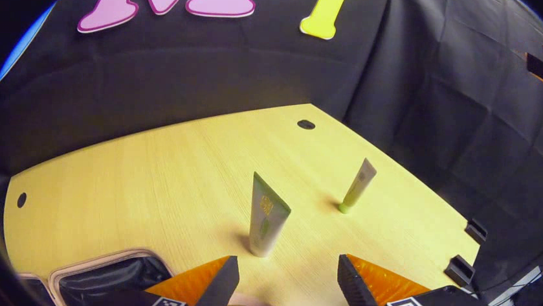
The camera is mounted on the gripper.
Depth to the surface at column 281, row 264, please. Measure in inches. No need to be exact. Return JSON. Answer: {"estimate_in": 10}
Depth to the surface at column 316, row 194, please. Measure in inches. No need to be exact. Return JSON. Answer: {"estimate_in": 15}
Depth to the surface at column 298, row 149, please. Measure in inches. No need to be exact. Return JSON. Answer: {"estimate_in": 20}
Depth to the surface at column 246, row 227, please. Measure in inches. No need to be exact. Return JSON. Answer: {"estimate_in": 12}
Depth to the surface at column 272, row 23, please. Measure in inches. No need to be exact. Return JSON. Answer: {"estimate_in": 15}
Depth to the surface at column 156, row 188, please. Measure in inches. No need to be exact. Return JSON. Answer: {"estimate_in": 13}
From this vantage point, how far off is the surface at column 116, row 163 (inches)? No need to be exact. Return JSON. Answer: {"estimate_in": 14}
